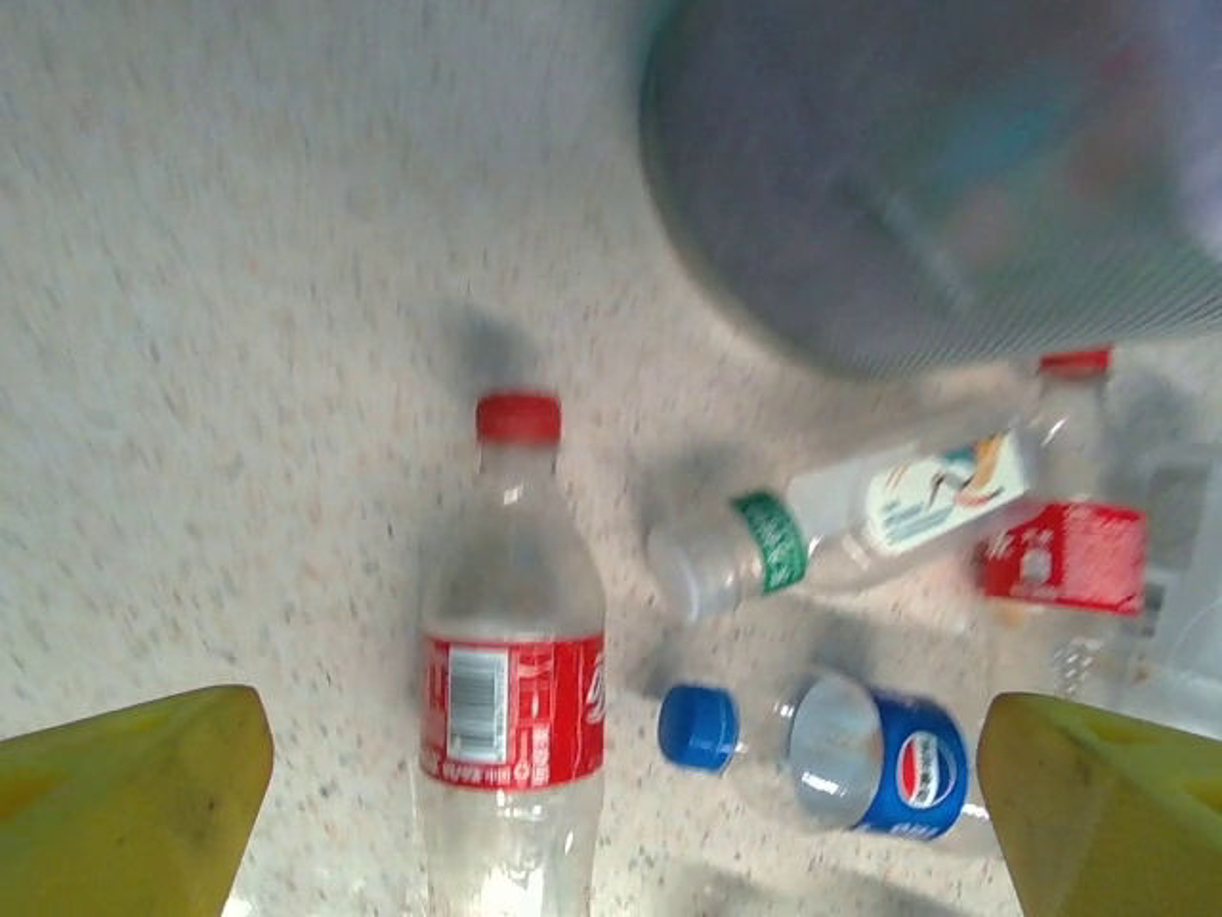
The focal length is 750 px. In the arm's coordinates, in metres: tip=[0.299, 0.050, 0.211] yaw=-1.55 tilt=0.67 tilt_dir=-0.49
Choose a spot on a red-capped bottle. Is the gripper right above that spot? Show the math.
Red-capped bottle: pixel (516, 610)
Going straight down, the gripper lands at: (451, 613)
Offset right in the image ≈ 0.018 m
Offset up in the image ≈ 0.002 m
Image right, in the arm's axes = (cos(yaw), sin(yaw)) = (cos(-1.55), sin(-1.55)) = (0.021, -1.000)
Image up, in the arm's axes = (-sin(yaw), cos(yaw)) = (1.000, 0.021)
Move = offset right × image right + offset up × image up = 0.018 × (0.021, -1.000) + 0.002 × (1.000, 0.021) = (0.002, -0.018) m
New position = tip + move = (0.299, 0.050) + (0.002, -0.018) = (0.301, 0.032) m
Length of the move = √(0.002² + (-0.018)²) = 0.018 m
Lined up (within 0.02 m)? 0.018 < 0.02, so yes
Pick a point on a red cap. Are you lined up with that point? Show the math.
Red cap: pixel (524, 419)
Going straight down, the gripper lands at: (451, 613)
Offset right in the image ≈ 0.022 m
Offset up in the image ≈ 0.064 m
Image right, in the arm's axes = (cos(yaw), sin(yaw)) = (cos(-1.55), sin(-1.55)) = (0.021, -1.000)
Image up, in the arm's axes = (-sin(yaw), cos(yaw)) = (1.000, 0.021)
Move = offset right × image right + offset up × image up = 0.022 × (0.021, -1.000) + 0.064 × (1.000, 0.021) = (0.064, -0.021) m
New position = tip + move = (0.299, 0.050) + (0.064, -0.021) = (0.363, 0.029) m
Length of the move = √(0.064² + (-0.021)²) = 0.067 m
Lined up (within 0.02 m)? 0.067 ≥ 0.02, so no
